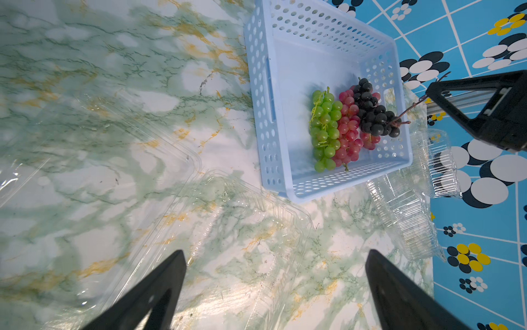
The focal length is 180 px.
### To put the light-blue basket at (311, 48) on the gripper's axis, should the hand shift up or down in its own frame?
You'd move up.

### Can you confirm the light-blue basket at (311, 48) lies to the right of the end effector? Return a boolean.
true

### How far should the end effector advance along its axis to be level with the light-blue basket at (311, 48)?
13.9 in along the approach axis.

